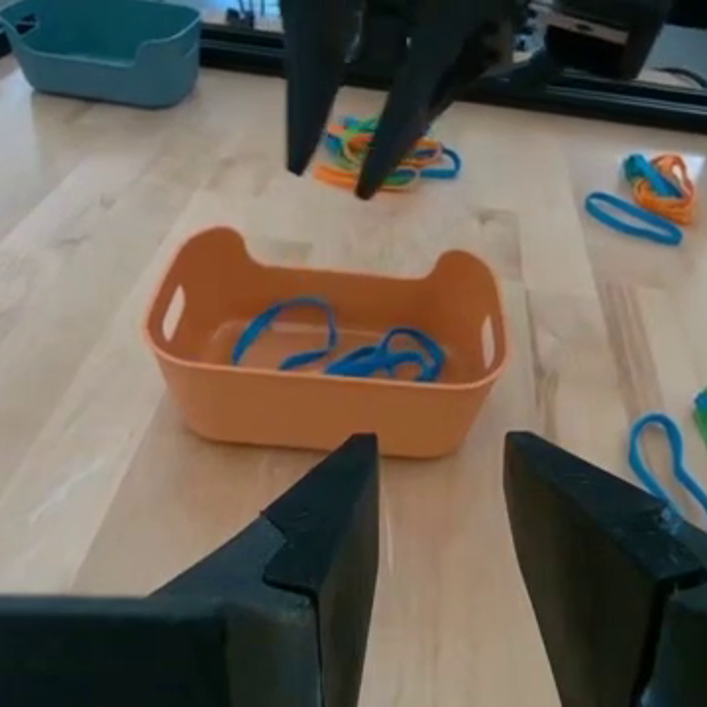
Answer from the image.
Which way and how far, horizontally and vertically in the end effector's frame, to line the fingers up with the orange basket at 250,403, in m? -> 0.064 metres to the left, then 0.051 metres down
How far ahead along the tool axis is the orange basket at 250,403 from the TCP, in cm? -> 14.3 centimetres
